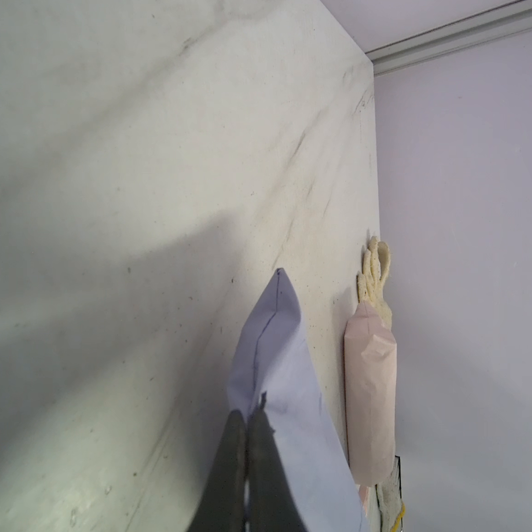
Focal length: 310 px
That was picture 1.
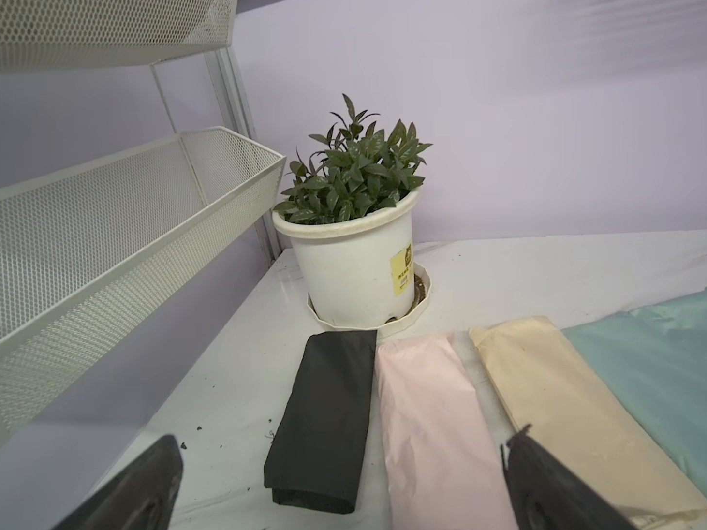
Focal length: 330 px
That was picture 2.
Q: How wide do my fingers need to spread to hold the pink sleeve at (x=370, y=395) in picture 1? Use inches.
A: 1.9 inches
